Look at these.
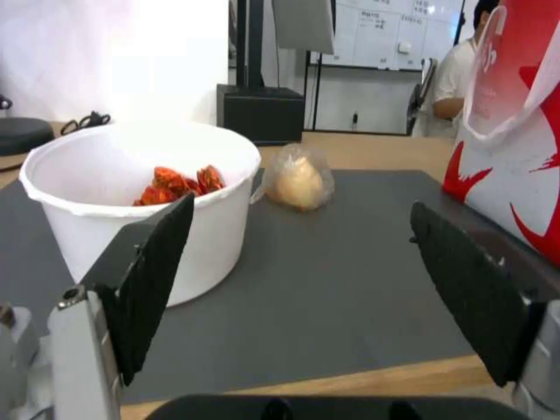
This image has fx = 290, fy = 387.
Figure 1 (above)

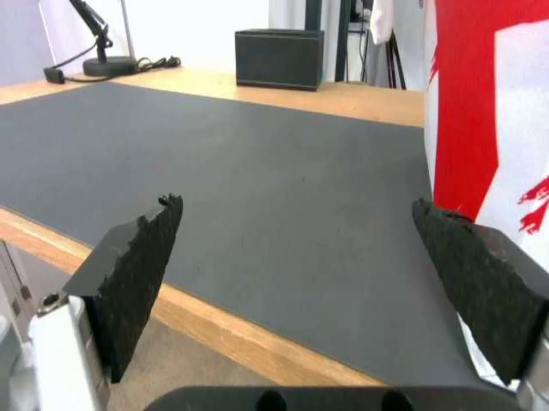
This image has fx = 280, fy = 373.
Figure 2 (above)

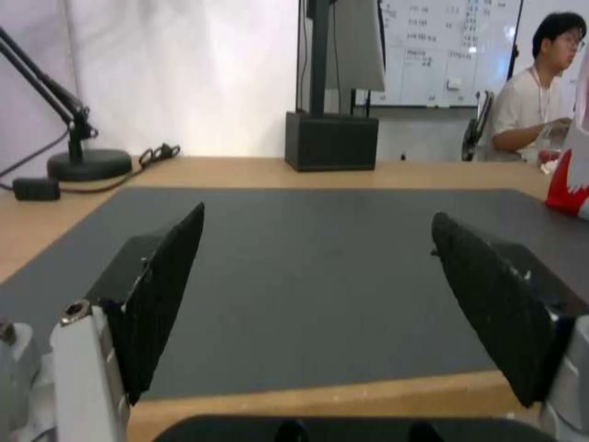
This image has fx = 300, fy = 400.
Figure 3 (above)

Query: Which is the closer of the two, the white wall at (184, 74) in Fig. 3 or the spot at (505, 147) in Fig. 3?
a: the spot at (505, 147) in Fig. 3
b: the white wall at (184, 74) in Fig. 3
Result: b
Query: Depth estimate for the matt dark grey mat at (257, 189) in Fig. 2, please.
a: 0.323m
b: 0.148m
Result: a
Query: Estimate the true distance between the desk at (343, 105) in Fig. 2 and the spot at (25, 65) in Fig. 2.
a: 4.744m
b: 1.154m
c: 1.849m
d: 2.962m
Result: b
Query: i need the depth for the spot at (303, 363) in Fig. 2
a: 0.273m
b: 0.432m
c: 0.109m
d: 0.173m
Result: d
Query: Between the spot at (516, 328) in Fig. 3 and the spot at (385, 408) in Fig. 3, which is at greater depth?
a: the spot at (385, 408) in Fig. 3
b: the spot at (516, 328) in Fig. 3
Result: a
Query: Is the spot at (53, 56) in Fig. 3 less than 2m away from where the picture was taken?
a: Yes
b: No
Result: a
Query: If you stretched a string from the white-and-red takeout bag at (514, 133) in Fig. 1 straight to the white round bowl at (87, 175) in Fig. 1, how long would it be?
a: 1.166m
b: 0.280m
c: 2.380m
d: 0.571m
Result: d
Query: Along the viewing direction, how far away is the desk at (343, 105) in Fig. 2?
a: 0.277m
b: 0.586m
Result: b
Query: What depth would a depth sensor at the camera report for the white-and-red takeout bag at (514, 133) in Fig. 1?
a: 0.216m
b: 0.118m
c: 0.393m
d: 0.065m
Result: c
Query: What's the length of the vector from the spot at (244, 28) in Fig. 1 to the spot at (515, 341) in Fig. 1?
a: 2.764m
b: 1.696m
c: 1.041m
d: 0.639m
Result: c
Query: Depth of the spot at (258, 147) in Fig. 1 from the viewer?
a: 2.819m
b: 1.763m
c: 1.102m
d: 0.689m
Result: d
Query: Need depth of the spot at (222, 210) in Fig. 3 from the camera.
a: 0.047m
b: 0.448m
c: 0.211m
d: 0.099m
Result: b
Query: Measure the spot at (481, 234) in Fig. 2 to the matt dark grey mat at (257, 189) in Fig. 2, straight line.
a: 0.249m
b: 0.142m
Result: a
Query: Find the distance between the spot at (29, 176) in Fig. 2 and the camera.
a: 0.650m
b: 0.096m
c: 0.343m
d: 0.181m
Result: c
